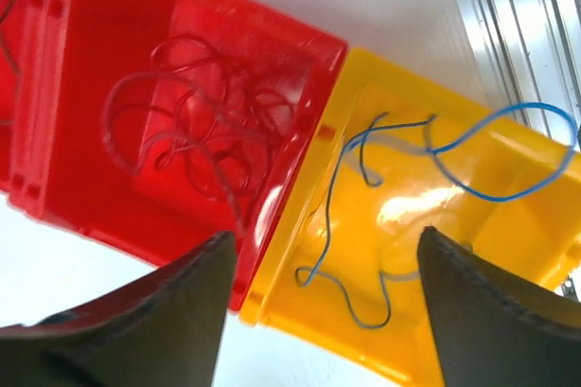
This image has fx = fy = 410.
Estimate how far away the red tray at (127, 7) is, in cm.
17.8
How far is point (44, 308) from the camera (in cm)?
34.6
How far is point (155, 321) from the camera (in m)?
0.081
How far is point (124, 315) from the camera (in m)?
0.074
